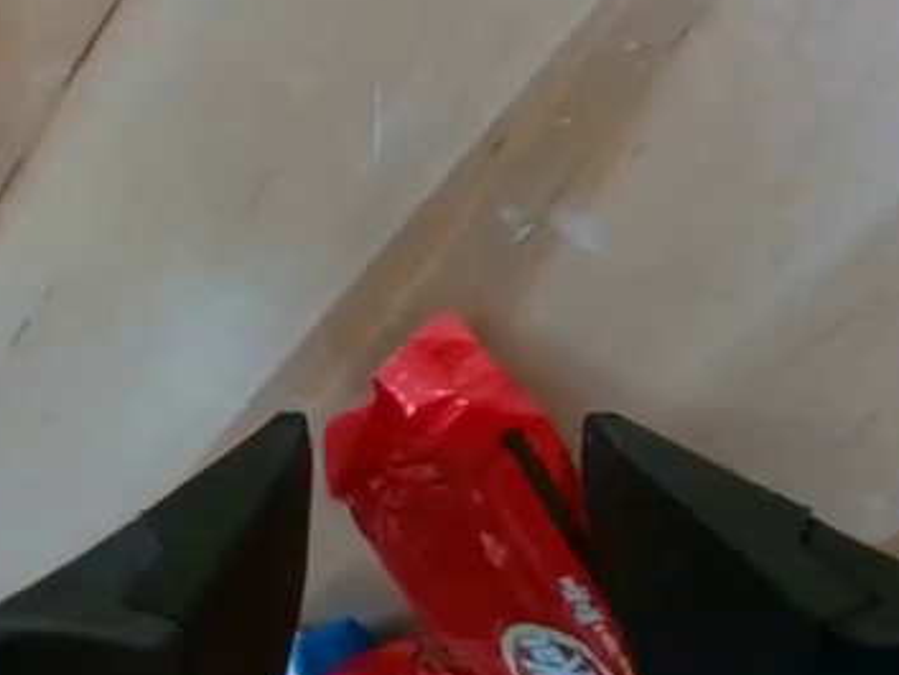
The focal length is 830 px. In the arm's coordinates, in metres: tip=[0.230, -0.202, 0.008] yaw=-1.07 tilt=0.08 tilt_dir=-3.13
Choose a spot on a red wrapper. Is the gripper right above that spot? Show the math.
Red wrapper: pixel (426, 472)
Where the gripper would land: (450, 447)
Gap right in the image ≈ -0.003 m
Gap up in the image ≈ -0.004 m
Image right, in the arm's axes = (cos(yaw), sin(yaw)) = (cos(-1.07), sin(-1.07)) = (0.480, -0.877)
Image up, in the arm's axes = (-sin(yaw), cos(yaw)) = (0.877, 0.480)
Move = gap right * image right + gap up * image up = -0.003 * (0.480, -0.877) + (-0.004) * (0.877, 0.480) = (-0.005, 0.001) m
Goal = tip + move = (0.230, -0.202) + (-0.005, 0.001) = (0.225, -0.201) m
Length of the move = sqrt((-0.005)^2 + 0.001^2) = 0.005 m
Lined up (within 0.02 m)? 0.005 < 0.02, so yes
